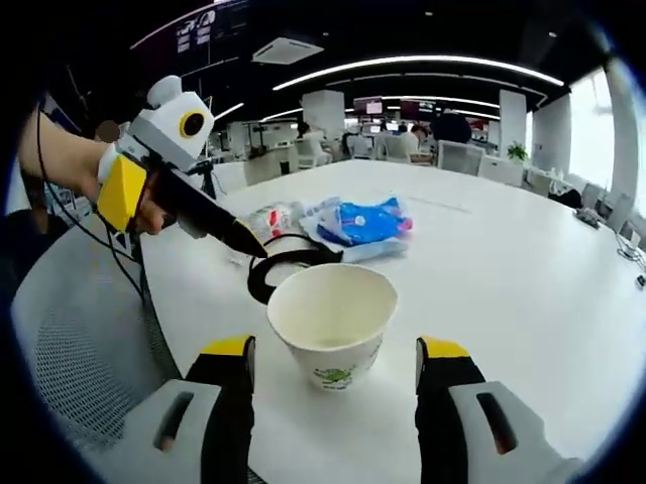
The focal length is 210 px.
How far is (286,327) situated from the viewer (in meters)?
0.116

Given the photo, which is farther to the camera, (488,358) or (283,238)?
(283,238)

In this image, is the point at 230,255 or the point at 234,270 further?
the point at 230,255

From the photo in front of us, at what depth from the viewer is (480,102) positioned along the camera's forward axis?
3.577 m

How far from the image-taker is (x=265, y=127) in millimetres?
4975

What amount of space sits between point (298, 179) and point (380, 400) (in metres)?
0.773

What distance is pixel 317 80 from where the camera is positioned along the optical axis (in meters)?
4.439

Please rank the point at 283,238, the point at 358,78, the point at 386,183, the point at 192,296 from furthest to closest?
the point at 358,78 > the point at 386,183 > the point at 283,238 > the point at 192,296

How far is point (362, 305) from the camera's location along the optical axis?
0.136 metres

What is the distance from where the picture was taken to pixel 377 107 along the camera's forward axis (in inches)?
117.73

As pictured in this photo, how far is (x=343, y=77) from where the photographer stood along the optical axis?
439.6 centimetres

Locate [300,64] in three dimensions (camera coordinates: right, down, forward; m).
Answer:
(-0.727, -4.043, 3.397)

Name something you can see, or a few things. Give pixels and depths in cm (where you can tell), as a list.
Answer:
- blue plastic packet [363, 222]: 33.5 cm
- clear water bottle [271, 219]
- coiled black cable [288, 267]
- paper cup [333, 325]: 15.0 cm
- grey mesh chair [81, 323]
- white bench [525, 272]

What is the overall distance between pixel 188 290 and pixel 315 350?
0.819ft

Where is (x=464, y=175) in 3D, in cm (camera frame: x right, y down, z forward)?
(62.1, -32.9, 82.5)

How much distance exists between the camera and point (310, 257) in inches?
11.45

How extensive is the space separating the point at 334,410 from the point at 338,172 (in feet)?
2.791

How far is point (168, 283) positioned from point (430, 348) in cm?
34.9
